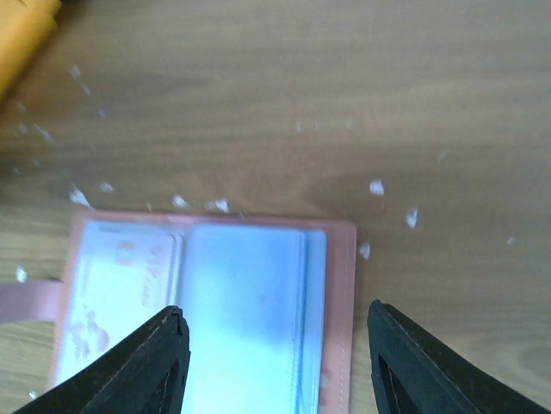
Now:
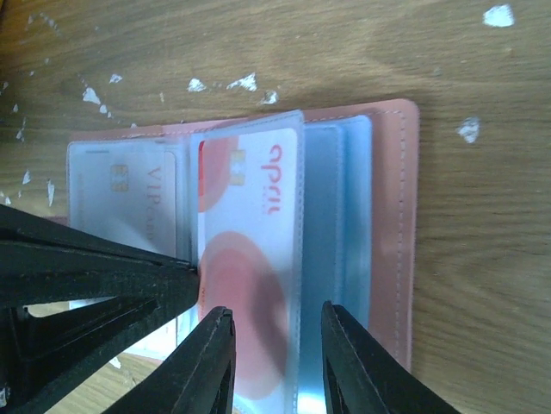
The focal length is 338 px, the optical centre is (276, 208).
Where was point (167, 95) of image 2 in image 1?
[154, 206]
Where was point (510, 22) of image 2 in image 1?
[382, 191]
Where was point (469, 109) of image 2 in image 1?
[364, 237]
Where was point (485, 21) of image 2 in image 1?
[370, 188]
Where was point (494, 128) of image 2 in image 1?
[378, 249]
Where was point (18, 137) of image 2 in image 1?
out of view
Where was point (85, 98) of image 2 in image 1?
[74, 200]
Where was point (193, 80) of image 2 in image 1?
[177, 198]
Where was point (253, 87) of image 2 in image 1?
[226, 209]
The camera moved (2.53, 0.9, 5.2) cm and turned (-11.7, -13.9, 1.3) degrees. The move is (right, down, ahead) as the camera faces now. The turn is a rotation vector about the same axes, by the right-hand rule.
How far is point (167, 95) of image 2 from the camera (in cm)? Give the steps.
In image 1: (154, 206)
Lens distortion: small
Corrected for the turn = (154, 206) rotated by (11.7, 13.9, -1.3) degrees = (239, 139)
Disparity in x = 239 − 167 = 72 px
Pixels from centre = 239 − 276 = -37 px
Depth = (focal length × move right − pixels from centre × move ahead) ÷ disparity = (338 × 2.53 − (-37) × 5.2) ÷ 72 = (855.14 − (-192.4)) ÷ 72 = 1047.54 ÷ 72 = 14.5 cm
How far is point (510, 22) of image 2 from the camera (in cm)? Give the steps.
In image 1: (382, 191)
Lens distortion: small
Corrected for the turn = (382, 191) rotated by (11.7, 13.9, -1.3) degrees = (486, 109)
Disparity in y = 109 − 22 = 87 px
Pixels from centre = 109 − 208 = -99 px
Depth = (focal length × move down − pixels from centre × move ahead) ÷ disparity = (338 × 0.9 − (-99) × 5.2) ÷ 87 = (304.2 − (-514.8)) ÷ 87 = 819 ÷ 87 = 9.4 cm
